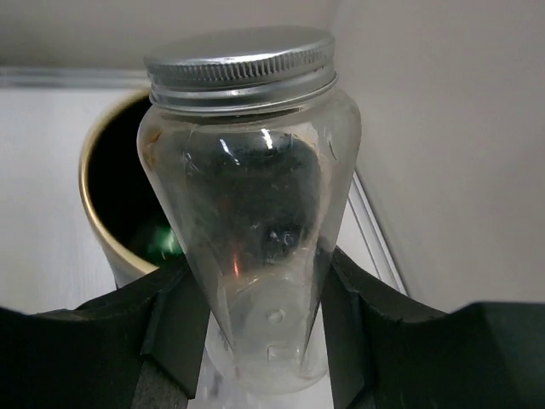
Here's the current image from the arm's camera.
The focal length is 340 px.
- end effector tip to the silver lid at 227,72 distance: 9.0 cm
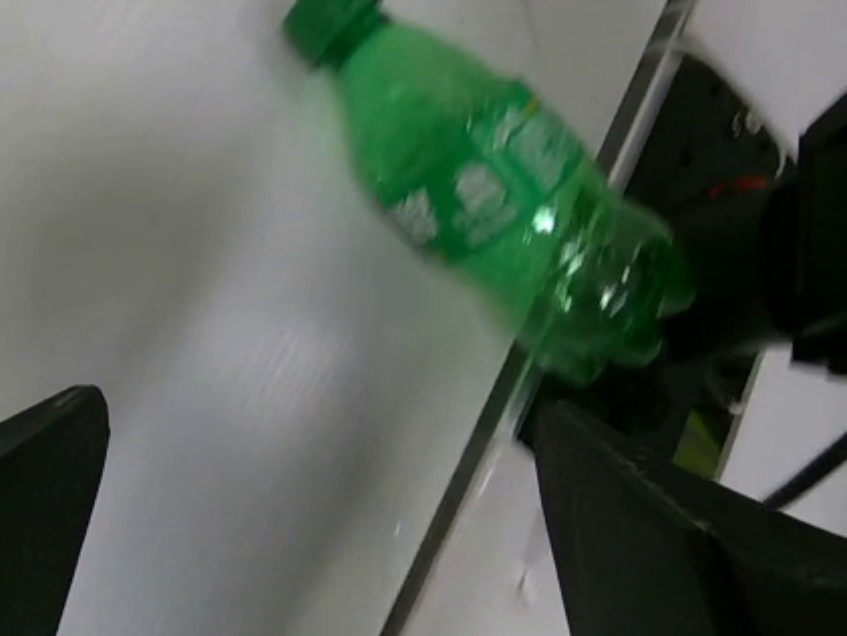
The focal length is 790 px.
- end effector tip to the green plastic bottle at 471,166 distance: 11.6 cm
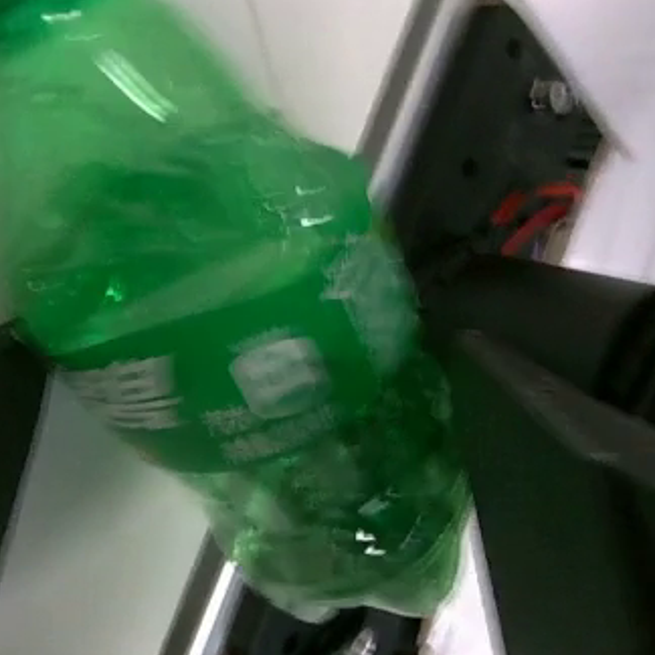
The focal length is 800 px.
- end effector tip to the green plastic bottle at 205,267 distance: 4.5 cm
